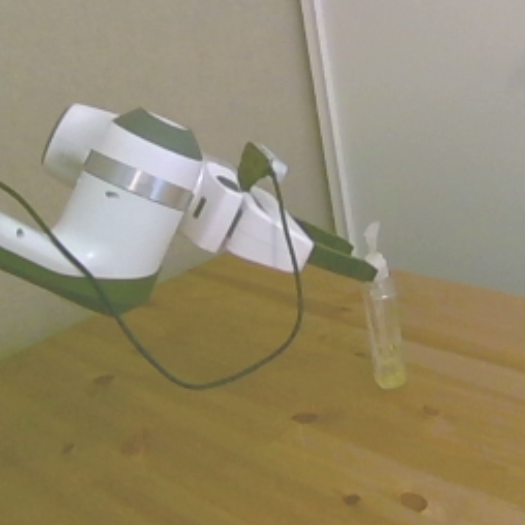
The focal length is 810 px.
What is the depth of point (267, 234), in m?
0.77
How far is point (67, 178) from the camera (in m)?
0.76
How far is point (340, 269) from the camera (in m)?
0.85
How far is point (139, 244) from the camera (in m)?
0.69
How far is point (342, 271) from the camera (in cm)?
85.5
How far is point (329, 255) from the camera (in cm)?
84.3
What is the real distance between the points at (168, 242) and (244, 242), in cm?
7.7
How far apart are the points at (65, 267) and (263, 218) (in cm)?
18.6
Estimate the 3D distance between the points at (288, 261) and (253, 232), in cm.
4.4
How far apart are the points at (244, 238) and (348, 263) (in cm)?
13.5
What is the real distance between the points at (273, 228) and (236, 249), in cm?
4.0
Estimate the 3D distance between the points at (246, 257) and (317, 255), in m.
0.09
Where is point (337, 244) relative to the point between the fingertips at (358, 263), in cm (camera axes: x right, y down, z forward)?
-2.4, -1.8, 2.5
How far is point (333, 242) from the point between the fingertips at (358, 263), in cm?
4.2
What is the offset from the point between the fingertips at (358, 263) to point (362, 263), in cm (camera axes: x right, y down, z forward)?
0.5, -0.7, -4.7
